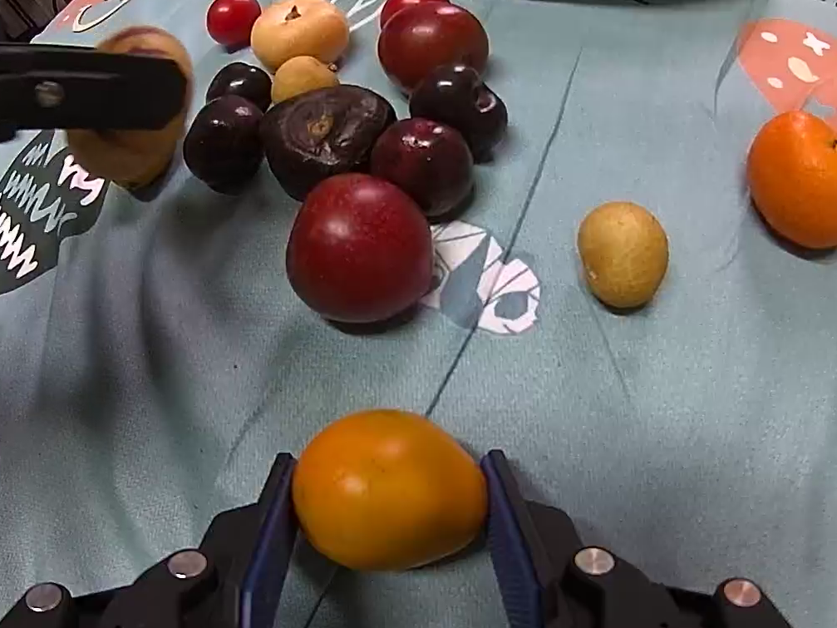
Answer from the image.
**I'm wondering whether the yellow-orange tomato is less wide than 9.6 centimetres. Return a boolean.**
True

**distance camera the yellow-orange tomato**
9.6 centimetres.

